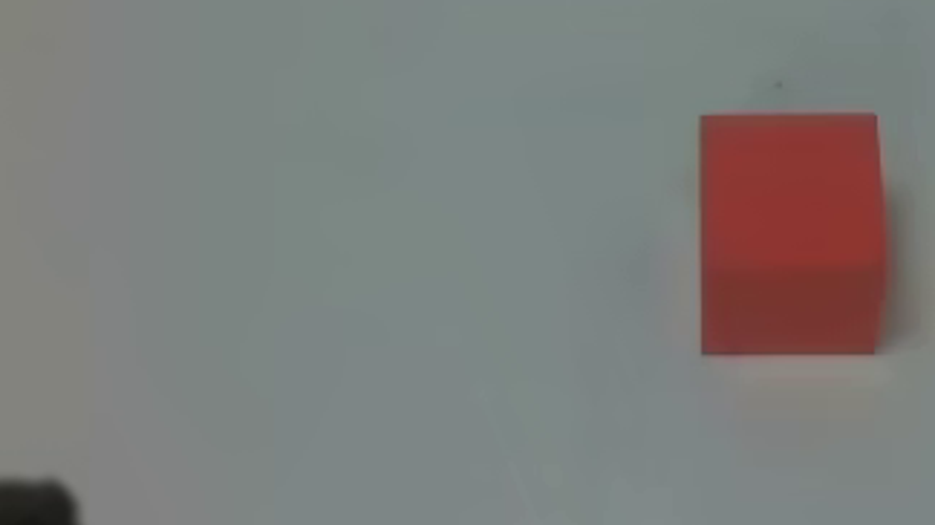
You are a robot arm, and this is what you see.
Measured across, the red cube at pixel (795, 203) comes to 39 millimeters.
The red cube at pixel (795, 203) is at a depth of 376 millimeters.
